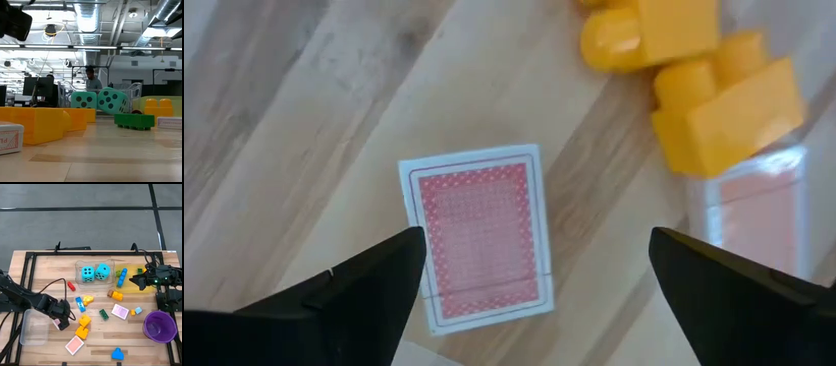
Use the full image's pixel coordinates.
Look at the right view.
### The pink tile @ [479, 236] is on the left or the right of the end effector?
I'm going with left.

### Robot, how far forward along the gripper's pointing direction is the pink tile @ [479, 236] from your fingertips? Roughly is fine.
The pink tile @ [479, 236] is 5 cm ahead.

